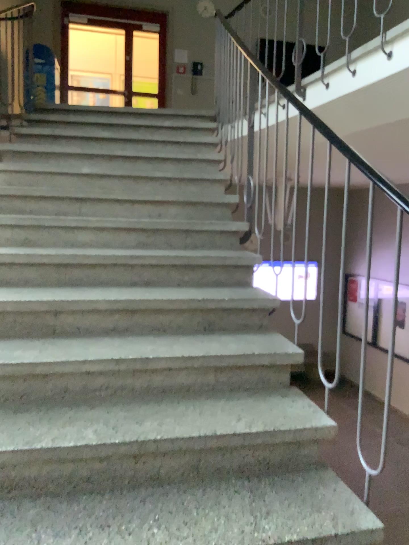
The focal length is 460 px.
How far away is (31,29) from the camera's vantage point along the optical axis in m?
4.14

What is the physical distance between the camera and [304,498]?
1356mm

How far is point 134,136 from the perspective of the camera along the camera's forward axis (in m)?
3.74

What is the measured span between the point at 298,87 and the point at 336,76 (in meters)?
0.40

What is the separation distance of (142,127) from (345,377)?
2974 millimetres

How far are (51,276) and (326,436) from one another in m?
1.39

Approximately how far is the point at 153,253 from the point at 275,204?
0.67m

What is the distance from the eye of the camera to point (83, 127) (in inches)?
150

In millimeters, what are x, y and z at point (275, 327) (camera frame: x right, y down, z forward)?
(312, 269, 2010)

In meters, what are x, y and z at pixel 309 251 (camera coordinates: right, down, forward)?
(0.41, -0.06, 1.78)

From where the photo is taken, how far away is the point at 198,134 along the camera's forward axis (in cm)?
383

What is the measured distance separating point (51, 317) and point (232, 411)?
0.83 m

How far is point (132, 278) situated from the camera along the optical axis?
2205mm

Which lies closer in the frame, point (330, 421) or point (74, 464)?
point (74, 464)

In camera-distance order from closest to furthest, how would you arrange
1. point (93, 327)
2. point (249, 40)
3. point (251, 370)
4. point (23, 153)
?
point (251, 370) < point (93, 327) < point (23, 153) < point (249, 40)

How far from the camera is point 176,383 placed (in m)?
1.71

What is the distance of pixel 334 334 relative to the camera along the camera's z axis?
5.09 feet

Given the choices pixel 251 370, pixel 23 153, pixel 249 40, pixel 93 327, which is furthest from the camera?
pixel 249 40

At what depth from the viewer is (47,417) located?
1.48 meters

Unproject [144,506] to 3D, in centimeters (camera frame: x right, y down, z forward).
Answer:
(-17, 68, 129)

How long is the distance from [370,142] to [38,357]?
299 centimetres

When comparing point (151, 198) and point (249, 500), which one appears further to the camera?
point (151, 198)
